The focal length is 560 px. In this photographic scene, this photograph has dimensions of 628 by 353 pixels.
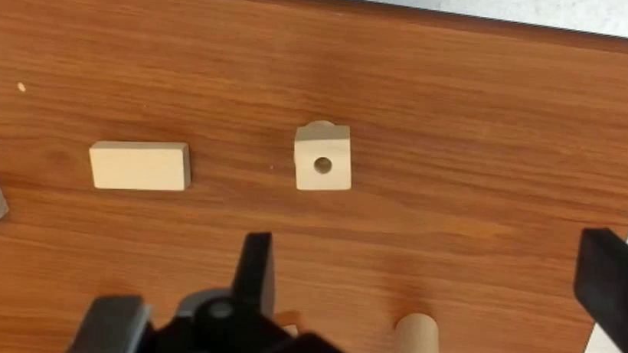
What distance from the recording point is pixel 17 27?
35.5cm

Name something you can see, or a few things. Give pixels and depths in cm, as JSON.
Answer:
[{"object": "reddish-brown table", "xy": [494, 134], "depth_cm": 35.0}]

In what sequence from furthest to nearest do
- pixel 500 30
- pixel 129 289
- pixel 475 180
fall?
pixel 129 289 > pixel 475 180 > pixel 500 30

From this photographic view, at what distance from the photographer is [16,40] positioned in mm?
358

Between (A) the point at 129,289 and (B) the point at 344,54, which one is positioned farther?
(A) the point at 129,289

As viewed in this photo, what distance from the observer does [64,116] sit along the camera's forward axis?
0.373m

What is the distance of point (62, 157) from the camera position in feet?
1.257

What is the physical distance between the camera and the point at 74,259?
412 millimetres

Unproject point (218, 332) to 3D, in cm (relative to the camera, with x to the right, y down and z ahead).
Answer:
(-1.8, 3.0, 10.6)

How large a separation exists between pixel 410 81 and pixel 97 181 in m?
0.210

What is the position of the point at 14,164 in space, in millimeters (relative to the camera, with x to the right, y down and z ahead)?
(-202, -8, 388)

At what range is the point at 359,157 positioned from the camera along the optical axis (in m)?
0.363

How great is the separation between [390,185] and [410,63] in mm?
80

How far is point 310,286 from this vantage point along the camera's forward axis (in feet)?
1.321

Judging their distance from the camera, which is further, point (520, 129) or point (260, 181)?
point (260, 181)

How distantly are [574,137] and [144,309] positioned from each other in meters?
0.309

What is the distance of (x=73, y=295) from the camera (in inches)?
16.65

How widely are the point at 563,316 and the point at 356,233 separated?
0.529 feet
